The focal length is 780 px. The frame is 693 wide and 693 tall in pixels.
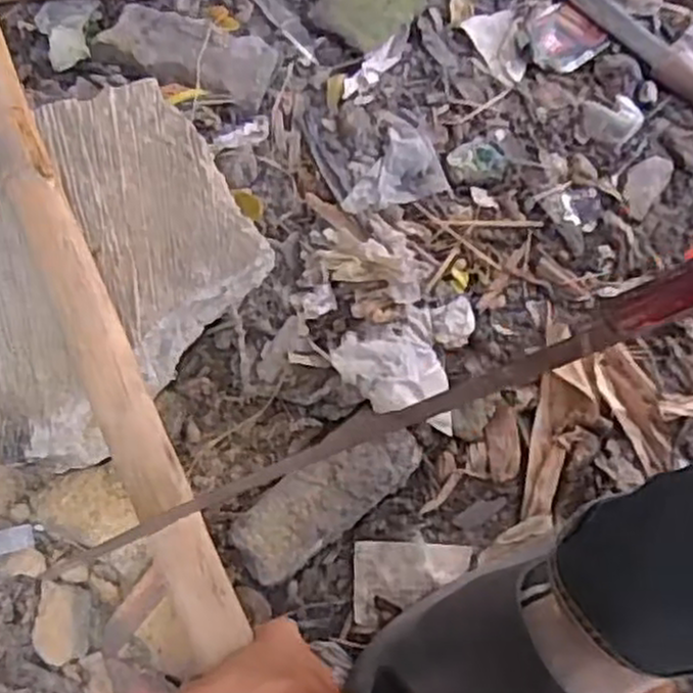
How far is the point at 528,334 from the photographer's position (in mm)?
666

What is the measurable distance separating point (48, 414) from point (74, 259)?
0.11 metres

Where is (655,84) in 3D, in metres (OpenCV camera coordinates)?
(0.293, -0.251, 0.797)

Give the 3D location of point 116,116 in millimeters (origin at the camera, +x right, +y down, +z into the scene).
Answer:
(-188, -187, 627)

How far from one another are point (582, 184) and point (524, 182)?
5.2 centimetres

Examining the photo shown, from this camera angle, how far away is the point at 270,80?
28.76 inches

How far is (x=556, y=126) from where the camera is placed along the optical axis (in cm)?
76.4

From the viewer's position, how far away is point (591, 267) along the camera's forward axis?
0.71m

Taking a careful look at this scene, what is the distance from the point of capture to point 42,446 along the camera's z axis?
0.53m

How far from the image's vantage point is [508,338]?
65.9 cm

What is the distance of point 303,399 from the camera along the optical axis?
0.61 meters

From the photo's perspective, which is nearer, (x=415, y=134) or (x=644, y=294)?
(x=644, y=294)

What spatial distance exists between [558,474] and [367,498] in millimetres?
151

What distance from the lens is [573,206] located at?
0.73 metres

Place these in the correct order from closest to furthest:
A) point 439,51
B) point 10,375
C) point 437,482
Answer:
1. point 10,375
2. point 437,482
3. point 439,51

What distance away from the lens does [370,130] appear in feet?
2.41

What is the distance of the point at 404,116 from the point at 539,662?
0.49m

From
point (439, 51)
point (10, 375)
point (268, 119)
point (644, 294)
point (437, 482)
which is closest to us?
point (644, 294)

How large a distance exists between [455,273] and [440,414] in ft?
0.46

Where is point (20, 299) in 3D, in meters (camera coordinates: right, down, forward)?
(-0.245, -0.035, 0.570)

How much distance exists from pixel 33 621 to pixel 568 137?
62.3 centimetres

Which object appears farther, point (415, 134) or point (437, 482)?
point (415, 134)

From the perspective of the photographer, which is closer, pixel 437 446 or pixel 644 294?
pixel 644 294
